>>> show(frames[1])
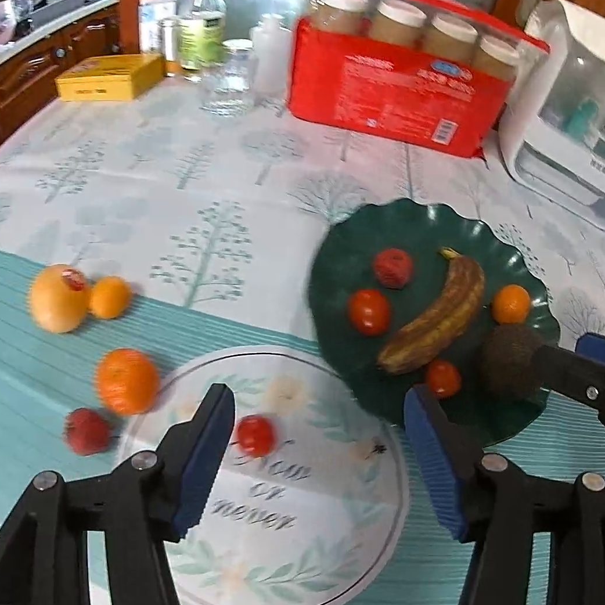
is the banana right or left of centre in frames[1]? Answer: right
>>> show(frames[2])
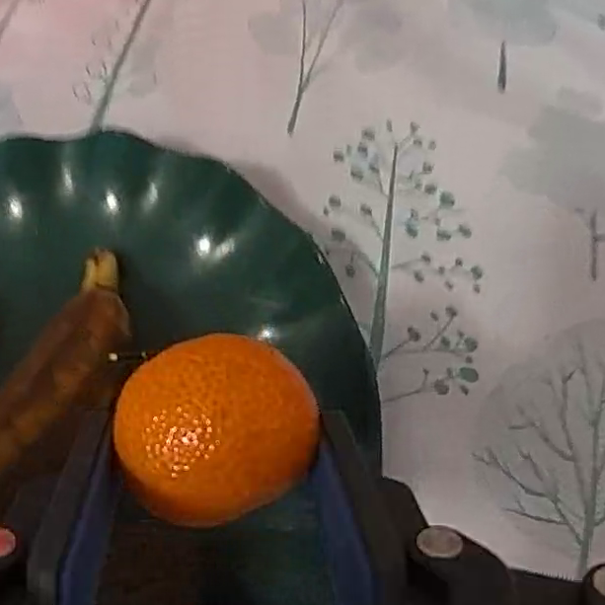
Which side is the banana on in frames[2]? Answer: left
